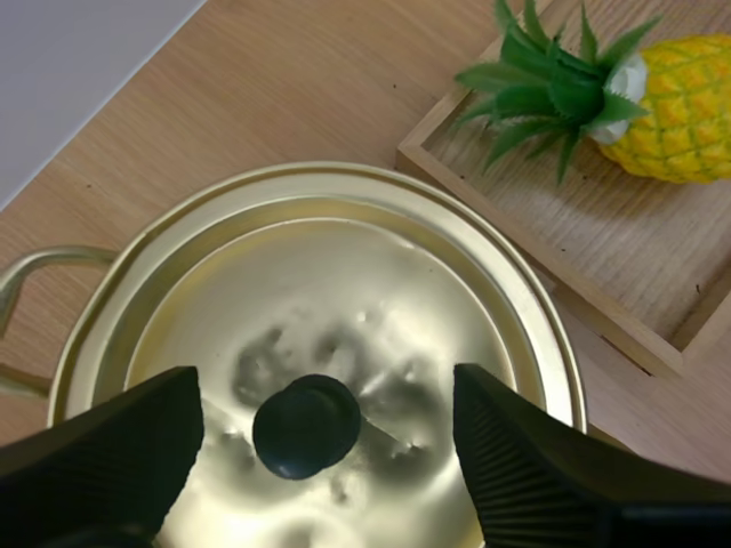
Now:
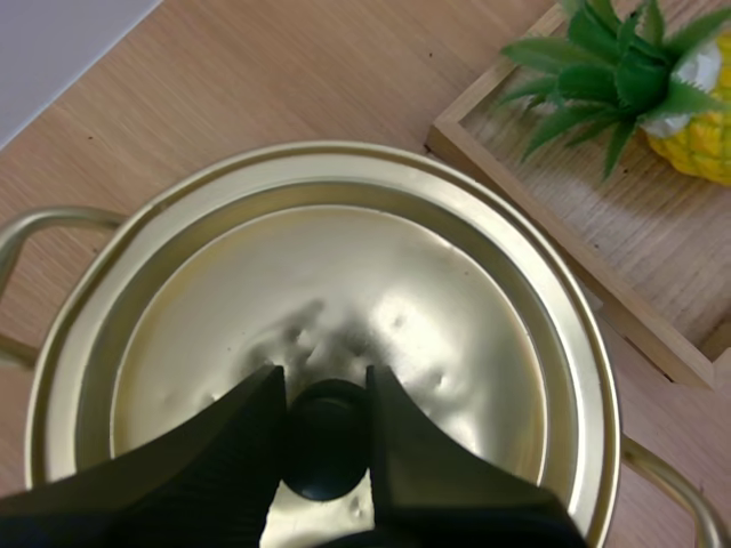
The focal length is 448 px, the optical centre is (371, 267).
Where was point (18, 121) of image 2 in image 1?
[24, 176]
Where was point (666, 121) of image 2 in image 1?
[608, 129]
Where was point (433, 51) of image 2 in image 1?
[397, 83]
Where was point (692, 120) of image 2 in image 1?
[630, 126]
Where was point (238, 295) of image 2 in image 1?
[219, 316]
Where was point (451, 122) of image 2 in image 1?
[414, 146]
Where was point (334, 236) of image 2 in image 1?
[303, 257]
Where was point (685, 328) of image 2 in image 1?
[655, 321]
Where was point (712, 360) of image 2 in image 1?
[680, 349]
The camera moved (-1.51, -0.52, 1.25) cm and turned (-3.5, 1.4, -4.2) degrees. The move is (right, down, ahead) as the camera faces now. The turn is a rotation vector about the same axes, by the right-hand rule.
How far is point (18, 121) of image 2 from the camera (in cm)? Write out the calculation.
Same point in image 1: (24, 176)
Lens distortion: small
Without the rotation = (24, 176) rotated by (3.5, -1.4, 4.2) degrees = (9, 118)
Parallax in x = 9 - 18 = -9 px, too small to triangulate
Depth by eye ~ 21.6 cm
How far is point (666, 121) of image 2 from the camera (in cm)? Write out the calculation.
Same point in image 1: (608, 129)
Lens distortion: small
Without the rotation = (608, 129) rotated by (3.5, -1.4, 4.2) degrees = (609, 118)
Parallax in x = 609 - 666 = -57 px
Pixels from centre = 609 - 371 = 238 px
Depth = (focal length * move right - pixels from centre * move ahead) / parallax = (448 * (-1.51) - 238 * 1.25) / (-57) = (-676.48 - 297.5) / (-57) = -973.98 / (-57) = 17.1 cm
